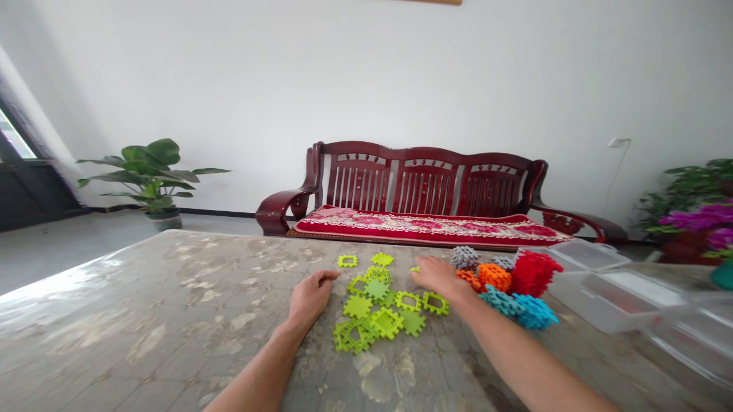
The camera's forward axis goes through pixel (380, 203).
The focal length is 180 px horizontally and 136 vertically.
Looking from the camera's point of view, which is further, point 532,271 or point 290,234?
point 290,234

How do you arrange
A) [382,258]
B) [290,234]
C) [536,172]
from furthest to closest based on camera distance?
[536,172], [290,234], [382,258]

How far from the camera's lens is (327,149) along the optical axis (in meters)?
1.27

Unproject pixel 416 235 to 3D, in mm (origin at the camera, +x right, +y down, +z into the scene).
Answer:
(182, 218, 921)

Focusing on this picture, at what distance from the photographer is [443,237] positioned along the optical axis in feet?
3.06

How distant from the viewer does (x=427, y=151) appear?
1.29 metres

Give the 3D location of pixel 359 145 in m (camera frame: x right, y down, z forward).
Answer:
(-0.147, -0.544, 1.263)

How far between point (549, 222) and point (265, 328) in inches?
64.61

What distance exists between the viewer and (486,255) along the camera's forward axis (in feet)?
1.96

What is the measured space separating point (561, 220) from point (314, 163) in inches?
67.47

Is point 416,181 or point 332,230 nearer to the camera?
point 332,230

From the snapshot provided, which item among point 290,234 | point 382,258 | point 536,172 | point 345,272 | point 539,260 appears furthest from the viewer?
point 536,172

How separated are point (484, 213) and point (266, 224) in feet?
4.85

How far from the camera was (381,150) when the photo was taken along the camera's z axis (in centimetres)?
127.7

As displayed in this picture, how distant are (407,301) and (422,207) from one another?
41.73 inches

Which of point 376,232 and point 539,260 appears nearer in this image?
point 539,260

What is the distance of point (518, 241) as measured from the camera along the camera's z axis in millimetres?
974

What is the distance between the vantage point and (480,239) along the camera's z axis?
0.96m

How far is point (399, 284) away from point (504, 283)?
0.23 metres

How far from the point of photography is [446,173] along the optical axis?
4.401 ft

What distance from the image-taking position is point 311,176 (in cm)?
130.3

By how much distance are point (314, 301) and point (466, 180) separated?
54.23 inches

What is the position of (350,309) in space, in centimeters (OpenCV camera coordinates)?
(-5.8, 27.4, 35.0)
